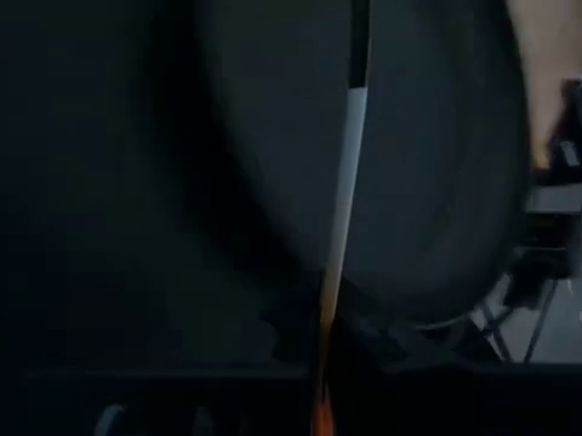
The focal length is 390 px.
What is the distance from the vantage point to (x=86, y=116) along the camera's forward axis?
134mm

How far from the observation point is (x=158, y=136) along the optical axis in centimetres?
14.9

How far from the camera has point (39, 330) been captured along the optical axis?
0.124 m

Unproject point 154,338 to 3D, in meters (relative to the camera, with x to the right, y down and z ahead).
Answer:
(-0.052, 0.046, 0.147)

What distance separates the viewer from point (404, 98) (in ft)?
0.811

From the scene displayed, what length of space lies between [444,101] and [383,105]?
2.50 inches

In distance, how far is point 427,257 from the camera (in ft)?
0.791

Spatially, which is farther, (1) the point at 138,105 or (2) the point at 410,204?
(2) the point at 410,204

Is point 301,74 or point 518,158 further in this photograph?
point 518,158

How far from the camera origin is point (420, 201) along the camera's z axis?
251 mm

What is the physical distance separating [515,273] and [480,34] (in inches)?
6.78

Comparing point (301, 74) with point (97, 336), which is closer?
point (97, 336)

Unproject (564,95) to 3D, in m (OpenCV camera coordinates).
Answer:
(0.319, -0.143, 0.461)

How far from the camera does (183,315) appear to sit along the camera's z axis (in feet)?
0.508

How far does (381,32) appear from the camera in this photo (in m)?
0.234

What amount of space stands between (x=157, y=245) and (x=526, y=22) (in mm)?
432

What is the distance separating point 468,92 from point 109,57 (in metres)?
0.243
